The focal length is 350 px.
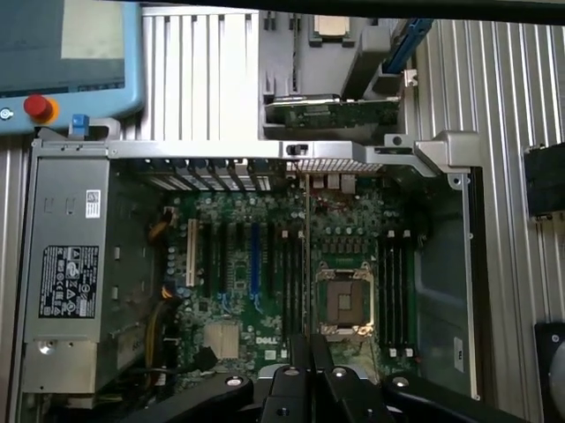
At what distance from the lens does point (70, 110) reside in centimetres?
45.2

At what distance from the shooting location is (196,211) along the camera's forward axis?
1.514 feet

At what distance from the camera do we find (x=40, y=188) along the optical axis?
1.029ft

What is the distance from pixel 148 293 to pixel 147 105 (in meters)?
0.267

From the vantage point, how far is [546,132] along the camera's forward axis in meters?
0.486

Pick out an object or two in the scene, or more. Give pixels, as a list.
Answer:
- ram (306, 256)

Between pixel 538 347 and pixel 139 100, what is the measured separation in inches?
24.74

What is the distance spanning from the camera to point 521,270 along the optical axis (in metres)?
0.470

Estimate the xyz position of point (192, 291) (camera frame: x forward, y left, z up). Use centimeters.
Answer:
(45.0, 11.5, -9.8)

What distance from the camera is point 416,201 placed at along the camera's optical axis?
17.59 inches

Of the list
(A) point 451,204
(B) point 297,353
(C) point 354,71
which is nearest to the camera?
(B) point 297,353

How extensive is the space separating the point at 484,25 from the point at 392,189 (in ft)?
0.959

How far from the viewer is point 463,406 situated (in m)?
0.087

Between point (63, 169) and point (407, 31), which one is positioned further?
point (407, 31)

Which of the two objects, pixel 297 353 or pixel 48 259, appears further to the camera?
pixel 48 259

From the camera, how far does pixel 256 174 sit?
1.182 feet

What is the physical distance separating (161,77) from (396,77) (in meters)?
0.329

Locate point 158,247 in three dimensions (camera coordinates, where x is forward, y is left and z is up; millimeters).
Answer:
(442, 157, -40)
